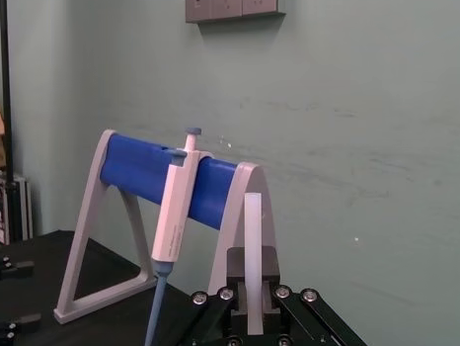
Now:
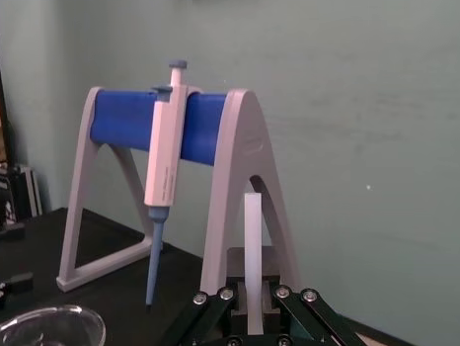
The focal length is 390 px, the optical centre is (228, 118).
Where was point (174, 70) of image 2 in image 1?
[189, 136]
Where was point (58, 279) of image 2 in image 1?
[56, 311]
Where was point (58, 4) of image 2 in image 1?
[71, 24]
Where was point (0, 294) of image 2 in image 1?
[11, 334]
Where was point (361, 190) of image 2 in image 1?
[349, 241]
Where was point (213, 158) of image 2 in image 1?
[219, 223]
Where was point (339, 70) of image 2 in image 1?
[337, 126]
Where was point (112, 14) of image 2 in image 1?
[123, 41]
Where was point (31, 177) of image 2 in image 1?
[25, 188]
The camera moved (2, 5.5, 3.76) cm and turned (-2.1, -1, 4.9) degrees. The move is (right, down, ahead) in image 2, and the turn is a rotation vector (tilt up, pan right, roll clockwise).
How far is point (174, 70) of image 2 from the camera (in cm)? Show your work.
In image 1: (189, 136)
Lens distortion: small
Corrected for the turn = (189, 136) rotated by (2.1, 1, -4.9) degrees = (197, 125)
Shift in y = 125 - 70 = 55 px
Pixels from centre = 125 - 118 = 7 px
Depth = (focal length × move down - pixels from centre × move ahead) / shift = (390 × 5.5 - 7 × 3.76) / 55 = (2145 - 26.32) / 55 = 2118.68 / 55 = 38.5 cm
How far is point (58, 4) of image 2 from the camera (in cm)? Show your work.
In image 1: (71, 24)
Lens distortion: small
Corrected for the turn = (71, 24) rotated by (2.1, 1, -4.9) degrees = (69, 23)
Shift in y = 23 - 4 = 19 px
Pixels from centre = 23 - 118 = -95 px
Depth = (focal length × move down - pixels from centre × move ahead) / shift = (390 × 5.5 - (-95) × 3.76) / 19 = (2145 - (-357.2)) / 19 = 2502.2 / 19 = 131.7 cm
